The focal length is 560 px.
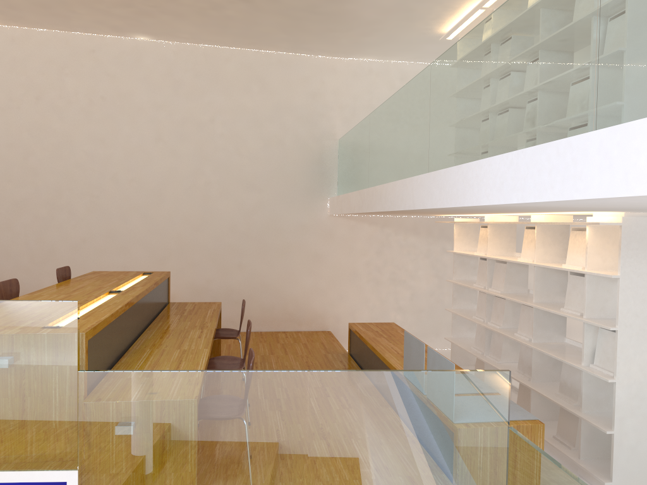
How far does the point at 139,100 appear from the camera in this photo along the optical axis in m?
7.02

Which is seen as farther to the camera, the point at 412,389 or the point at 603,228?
the point at 603,228

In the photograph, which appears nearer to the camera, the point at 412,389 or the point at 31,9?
the point at 412,389

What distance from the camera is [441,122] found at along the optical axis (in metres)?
3.55

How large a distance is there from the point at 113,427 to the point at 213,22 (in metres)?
5.09

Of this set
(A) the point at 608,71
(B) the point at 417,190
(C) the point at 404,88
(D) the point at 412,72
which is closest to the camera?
(A) the point at 608,71

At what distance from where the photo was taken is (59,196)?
6.93 metres

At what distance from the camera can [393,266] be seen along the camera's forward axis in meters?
7.58

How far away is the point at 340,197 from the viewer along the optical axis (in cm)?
653

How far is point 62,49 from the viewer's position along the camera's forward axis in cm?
687

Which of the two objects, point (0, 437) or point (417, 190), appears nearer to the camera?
point (0, 437)

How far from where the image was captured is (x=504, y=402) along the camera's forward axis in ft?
8.73

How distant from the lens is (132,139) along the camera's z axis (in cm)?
703

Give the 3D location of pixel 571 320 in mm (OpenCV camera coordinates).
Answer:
(3535, 1112, 7987)

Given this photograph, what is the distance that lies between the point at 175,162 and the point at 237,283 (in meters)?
1.74

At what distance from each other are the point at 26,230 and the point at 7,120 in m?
1.35

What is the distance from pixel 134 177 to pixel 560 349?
5272mm

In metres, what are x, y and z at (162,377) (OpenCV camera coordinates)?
(-0.73, 0.61, 2.55)

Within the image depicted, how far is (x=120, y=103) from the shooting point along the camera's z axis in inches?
275

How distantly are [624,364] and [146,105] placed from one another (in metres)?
5.95

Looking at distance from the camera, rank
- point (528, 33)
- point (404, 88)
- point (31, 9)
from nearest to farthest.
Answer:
point (528, 33) → point (404, 88) → point (31, 9)

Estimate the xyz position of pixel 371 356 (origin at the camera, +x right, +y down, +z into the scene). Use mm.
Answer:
(442, 1057, 5191)

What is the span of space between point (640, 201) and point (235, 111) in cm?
587
